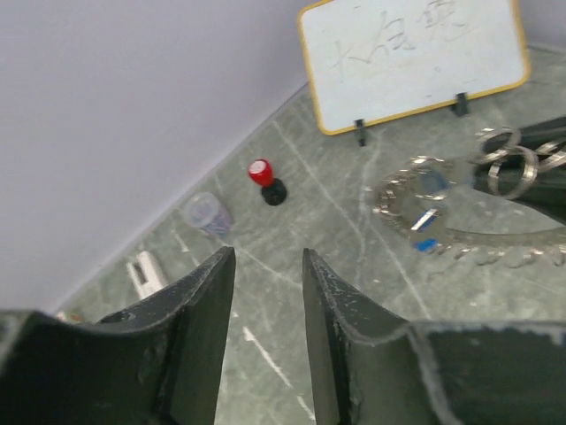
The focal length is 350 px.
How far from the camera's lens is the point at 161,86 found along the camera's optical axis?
0.534 m

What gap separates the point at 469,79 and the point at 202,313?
1.774ft

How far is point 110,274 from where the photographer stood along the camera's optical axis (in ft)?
1.987

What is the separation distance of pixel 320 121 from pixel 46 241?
478 mm

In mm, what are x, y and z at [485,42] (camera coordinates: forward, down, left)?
(483, -244, -287)

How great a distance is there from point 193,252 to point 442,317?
37.3 centimetres

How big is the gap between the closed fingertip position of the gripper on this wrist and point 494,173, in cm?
10.4

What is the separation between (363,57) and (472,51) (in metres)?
0.154

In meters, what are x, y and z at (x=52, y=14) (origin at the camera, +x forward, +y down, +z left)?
(0.409, -0.239, 0.274)

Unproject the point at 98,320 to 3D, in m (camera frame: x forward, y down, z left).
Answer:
(0.560, 0.172, 0.300)

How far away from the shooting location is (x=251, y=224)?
54.9 cm

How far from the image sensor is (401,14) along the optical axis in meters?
0.514

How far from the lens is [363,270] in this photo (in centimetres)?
44.4

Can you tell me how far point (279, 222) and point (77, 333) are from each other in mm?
491

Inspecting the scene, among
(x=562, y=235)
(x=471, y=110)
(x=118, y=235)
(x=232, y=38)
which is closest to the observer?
(x=562, y=235)

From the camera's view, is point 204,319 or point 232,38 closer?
point 204,319

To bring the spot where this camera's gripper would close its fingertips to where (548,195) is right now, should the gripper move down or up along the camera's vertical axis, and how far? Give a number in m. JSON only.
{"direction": "up", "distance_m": 0.027}

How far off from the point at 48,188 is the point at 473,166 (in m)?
0.557

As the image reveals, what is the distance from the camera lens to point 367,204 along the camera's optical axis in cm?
49.2

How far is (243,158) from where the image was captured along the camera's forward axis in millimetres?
636

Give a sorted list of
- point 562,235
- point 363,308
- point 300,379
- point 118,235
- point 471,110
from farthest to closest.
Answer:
point 118,235
point 471,110
point 300,379
point 562,235
point 363,308

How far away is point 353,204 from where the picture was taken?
501mm

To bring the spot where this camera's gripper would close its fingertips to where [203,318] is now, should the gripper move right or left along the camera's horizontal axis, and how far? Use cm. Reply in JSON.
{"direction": "left", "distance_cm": 2.2}

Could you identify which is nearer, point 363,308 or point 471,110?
point 363,308

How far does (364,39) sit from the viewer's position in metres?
0.530

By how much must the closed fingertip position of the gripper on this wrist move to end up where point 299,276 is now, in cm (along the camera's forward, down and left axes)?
(32.2, 6.5, -2.2)
